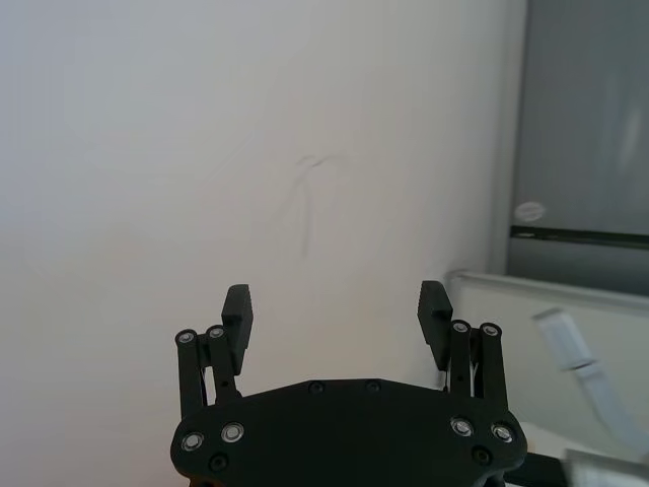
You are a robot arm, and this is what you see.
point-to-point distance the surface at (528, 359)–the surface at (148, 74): 94 cm.
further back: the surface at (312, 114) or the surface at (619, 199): The surface at (619, 199).
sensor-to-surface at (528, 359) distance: 91 cm.
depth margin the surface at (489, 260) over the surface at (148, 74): 75 cm.
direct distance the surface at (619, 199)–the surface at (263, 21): 101 cm.
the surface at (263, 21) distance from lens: 42 cm.
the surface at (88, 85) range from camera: 31 cm.
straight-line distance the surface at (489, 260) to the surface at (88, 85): 103 cm.
